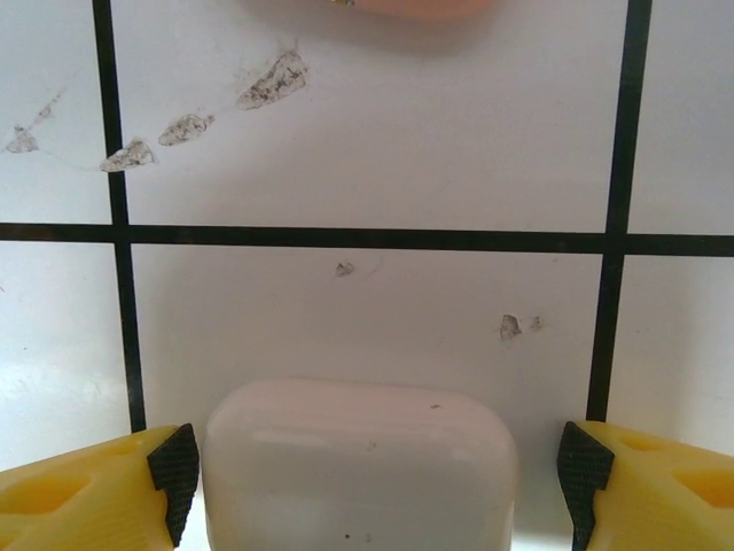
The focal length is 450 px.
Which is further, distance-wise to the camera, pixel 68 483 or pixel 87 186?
pixel 87 186

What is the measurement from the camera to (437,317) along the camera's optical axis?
91 millimetres

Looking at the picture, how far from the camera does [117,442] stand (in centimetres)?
8.1

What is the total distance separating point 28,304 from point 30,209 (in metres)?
0.02

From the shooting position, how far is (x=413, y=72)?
83mm

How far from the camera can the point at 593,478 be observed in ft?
0.26

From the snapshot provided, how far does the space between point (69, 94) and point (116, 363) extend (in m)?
0.06

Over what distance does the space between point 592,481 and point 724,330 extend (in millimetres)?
38

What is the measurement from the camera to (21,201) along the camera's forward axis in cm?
9.7

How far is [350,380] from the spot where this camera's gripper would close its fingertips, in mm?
15

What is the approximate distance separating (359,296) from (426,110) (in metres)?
0.04

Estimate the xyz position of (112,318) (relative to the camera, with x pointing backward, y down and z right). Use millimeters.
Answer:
(-99, 8, -56)

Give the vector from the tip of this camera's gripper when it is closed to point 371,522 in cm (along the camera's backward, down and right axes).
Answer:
(1.3, 0.9, -0.1)

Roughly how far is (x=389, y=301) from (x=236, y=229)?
3.4cm

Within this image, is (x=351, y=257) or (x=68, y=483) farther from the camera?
(x=351, y=257)

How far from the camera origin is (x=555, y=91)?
81 mm

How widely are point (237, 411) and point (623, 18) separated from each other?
98 millimetres

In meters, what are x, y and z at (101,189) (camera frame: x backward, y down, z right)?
(-0.094, -0.019, -0.056)

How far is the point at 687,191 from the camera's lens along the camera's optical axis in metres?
0.08

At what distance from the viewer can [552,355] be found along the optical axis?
0.293ft

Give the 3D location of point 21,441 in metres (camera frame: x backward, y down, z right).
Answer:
(-0.108, 0.039, -0.083)

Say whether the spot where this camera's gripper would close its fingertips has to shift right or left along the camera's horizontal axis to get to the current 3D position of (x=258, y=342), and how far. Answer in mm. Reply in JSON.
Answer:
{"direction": "left", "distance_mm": 25}

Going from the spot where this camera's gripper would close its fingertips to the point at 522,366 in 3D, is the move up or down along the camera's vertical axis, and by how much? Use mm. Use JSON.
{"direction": "up", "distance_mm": 17}

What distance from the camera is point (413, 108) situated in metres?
0.08

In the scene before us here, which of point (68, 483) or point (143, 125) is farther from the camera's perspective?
point (143, 125)
